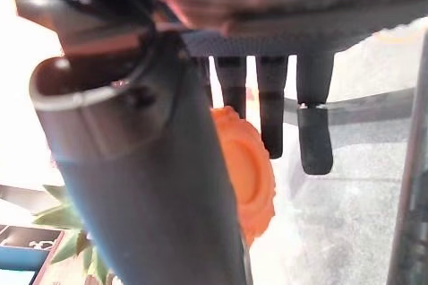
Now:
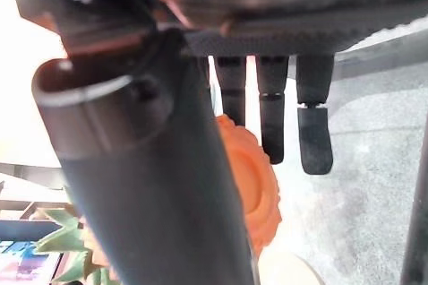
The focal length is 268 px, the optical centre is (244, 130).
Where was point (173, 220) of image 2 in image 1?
on the gripper
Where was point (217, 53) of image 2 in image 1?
on the gripper
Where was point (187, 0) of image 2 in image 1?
on the gripper
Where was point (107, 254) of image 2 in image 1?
on the gripper
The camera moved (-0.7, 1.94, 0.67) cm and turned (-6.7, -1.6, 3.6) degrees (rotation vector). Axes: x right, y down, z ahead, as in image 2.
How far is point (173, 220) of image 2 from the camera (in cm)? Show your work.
In image 1: it moves with the camera, so can't triangulate
Depth by eye ≈ 5.3 cm
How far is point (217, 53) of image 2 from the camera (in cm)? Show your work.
In image 1: it moves with the camera, so can't triangulate
Depth by eye ≈ 6.4 cm
